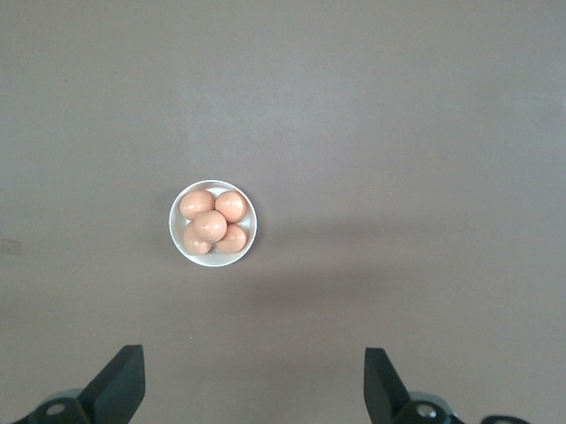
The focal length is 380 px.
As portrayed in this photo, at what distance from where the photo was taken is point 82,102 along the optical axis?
0.54m

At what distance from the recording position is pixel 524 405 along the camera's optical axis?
0.59 meters

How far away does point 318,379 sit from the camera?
1.925ft

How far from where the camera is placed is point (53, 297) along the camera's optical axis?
57.2 centimetres

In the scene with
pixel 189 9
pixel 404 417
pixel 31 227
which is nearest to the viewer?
pixel 404 417

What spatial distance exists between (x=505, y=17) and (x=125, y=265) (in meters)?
0.65

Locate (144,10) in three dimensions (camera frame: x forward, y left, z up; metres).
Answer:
(0.522, 0.191, 0.280)

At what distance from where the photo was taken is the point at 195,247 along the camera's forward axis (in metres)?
0.51

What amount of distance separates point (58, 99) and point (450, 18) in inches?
22.19

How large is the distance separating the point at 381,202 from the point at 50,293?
52.2 cm

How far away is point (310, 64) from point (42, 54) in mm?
379

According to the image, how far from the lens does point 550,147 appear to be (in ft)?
1.78

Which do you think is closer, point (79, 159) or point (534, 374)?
point (79, 159)

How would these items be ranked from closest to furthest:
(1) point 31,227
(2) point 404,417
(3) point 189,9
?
(2) point 404,417 → (3) point 189,9 → (1) point 31,227

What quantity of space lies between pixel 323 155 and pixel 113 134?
304mm

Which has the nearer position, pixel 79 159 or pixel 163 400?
pixel 79 159

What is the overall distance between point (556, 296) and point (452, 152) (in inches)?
11.08

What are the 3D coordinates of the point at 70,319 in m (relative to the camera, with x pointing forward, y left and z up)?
(0.576, 0.331, -0.169)

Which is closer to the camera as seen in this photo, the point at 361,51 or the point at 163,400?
the point at 361,51

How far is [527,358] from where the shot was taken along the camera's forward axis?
1.907 feet

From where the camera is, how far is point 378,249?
1.841 feet

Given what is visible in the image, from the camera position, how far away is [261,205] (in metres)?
0.55

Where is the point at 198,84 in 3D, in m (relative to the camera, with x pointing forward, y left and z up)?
(0.533, 0.120, 0.180)
